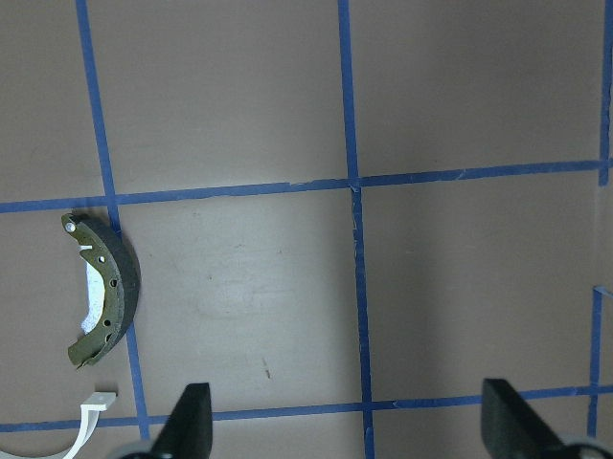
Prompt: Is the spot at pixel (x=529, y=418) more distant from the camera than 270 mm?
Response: No

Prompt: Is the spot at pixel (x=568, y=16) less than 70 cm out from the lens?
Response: Yes

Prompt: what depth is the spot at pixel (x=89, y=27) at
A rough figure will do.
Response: About 40 cm

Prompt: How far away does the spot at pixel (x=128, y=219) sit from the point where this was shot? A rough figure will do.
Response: About 44 cm

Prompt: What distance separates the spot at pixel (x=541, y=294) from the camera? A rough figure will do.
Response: About 46 cm

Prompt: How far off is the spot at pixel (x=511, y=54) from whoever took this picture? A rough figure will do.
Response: About 41 cm

